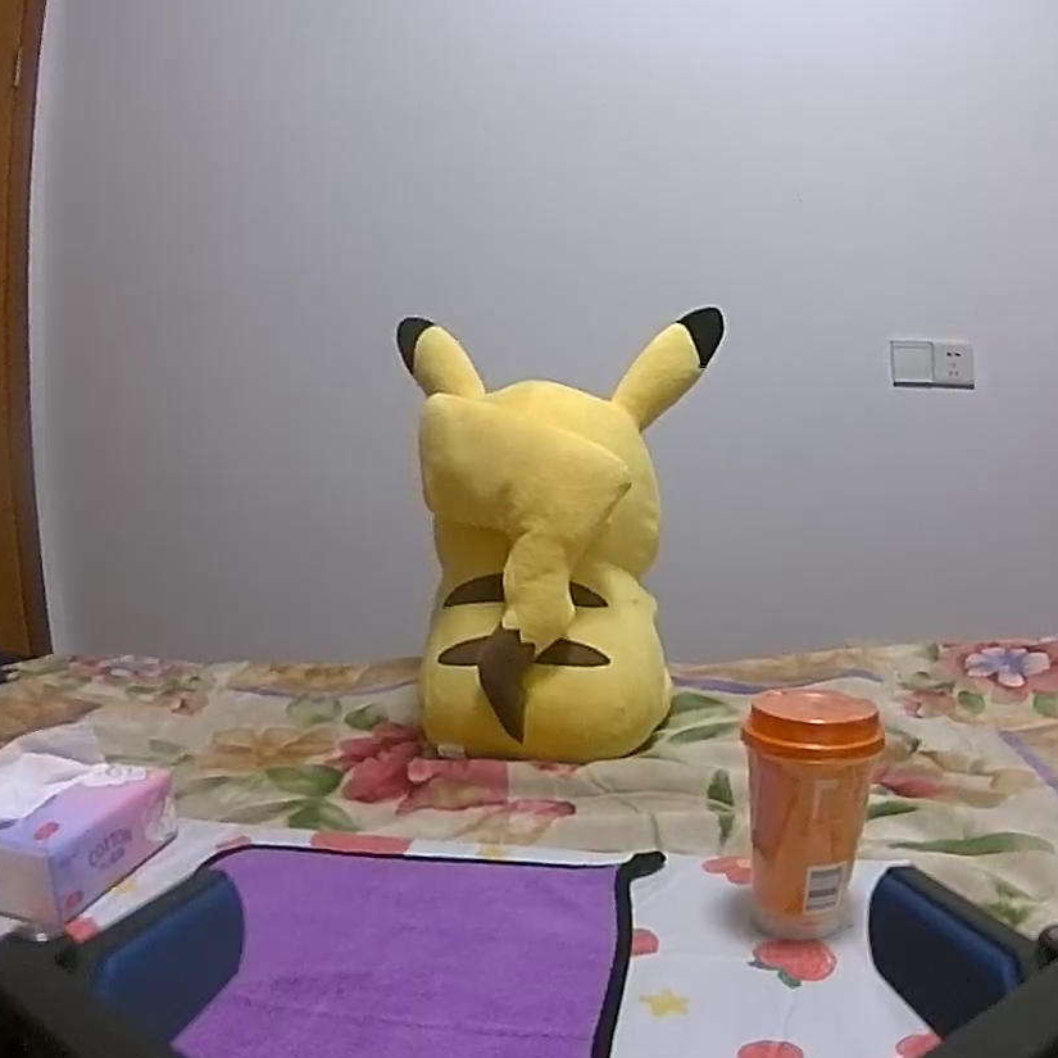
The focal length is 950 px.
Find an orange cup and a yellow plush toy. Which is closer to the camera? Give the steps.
Orange cup: pixel (816, 747), depth ≈ 49.1 cm
Yellow plush toy: pixel (539, 481), depth ≈ 81.1 cm
Depths: 49.1 < 81.1
Closer to the camera: orange cup
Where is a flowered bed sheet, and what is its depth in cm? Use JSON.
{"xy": [1022, 782], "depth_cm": 76.8}
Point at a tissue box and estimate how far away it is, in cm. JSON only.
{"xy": [40, 868], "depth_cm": 51.2}
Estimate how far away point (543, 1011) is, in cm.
45.7
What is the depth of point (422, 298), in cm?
179.2
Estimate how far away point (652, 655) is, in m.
0.925
